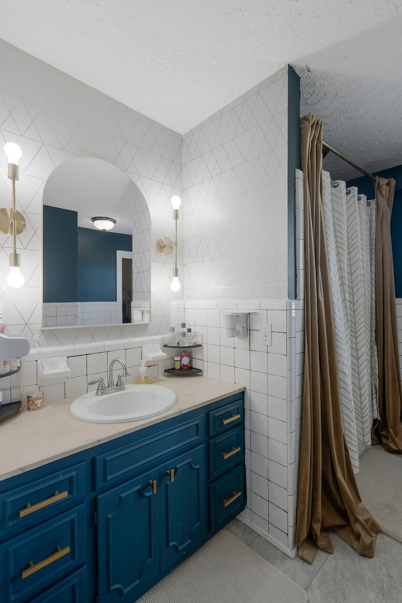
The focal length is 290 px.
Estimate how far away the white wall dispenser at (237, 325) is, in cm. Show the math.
Edge pixels: (224, 325), (249, 325)
True size ≈ 14.4 cm
Apparent size = 249 - 224 = 25 px
Distance from the camera = focal length × true size / apparent size = 290 × 14.4 / 25 = 167.0 cm
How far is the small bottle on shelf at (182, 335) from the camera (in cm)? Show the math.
Edge pixels: (182, 322), (183, 346)
True size ≈ 16.9 cm
Apparent size = √((183 - 182)² + (346 - 322)²) = 24 px
Distance from the camera = focal length × true size / apparent size = 290 × 16.9 / 24 = 204.2 cm
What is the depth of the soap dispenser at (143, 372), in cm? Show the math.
Edge pixels: (143, 359), (143, 384)
True size ≈ 15.3 cm
Apparent size = 384 - 359 = 25 px
Distance from the camera = focal length × true size / apparent size = 290 × 15.3 / 25 = 177.5 cm
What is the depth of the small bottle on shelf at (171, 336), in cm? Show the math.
Edge pixels: (174, 327), (168, 347)
True size ≈ 15.0 cm
Apparent size = √((174 - 168)² + (347 - 327)²) = 21 px
Distance from the camera = focal length × true size / apparent size = 290 × 15.0 / 21 = 207.1 cm
